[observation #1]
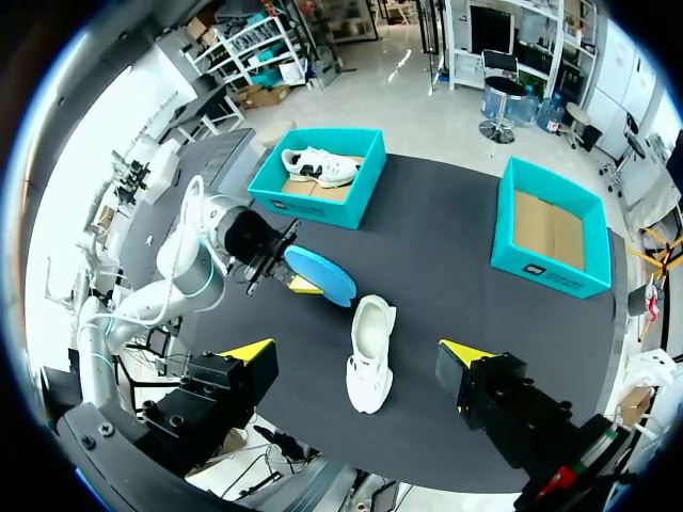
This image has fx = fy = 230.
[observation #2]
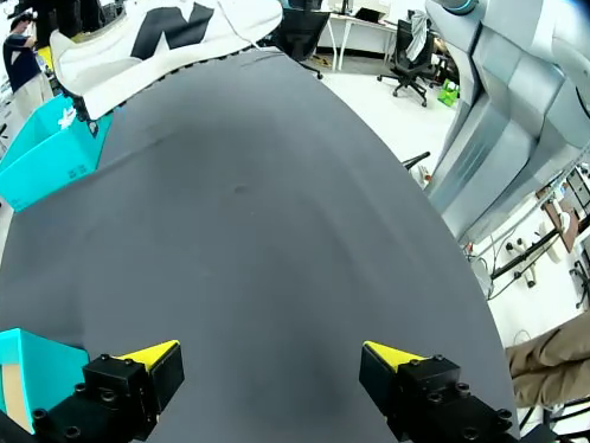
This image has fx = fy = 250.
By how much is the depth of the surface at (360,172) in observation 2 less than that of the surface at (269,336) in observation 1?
140 millimetres.

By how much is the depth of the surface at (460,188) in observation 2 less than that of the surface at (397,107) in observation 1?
1341 millimetres.

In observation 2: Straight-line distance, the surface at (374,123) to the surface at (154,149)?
Roughly 1952 millimetres.

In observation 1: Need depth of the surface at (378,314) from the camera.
Roughly 502 millimetres.

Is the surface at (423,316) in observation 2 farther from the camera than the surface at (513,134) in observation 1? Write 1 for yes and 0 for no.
0

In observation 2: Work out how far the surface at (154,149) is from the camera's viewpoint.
Roughly 472 millimetres.

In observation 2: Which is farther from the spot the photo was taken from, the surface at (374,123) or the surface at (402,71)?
The surface at (402,71).

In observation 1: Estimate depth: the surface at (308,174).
Roughly 718 millimetres.

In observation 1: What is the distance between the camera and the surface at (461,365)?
Roughly 77 millimetres.

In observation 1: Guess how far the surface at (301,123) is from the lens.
Roughly 2241 millimetres.

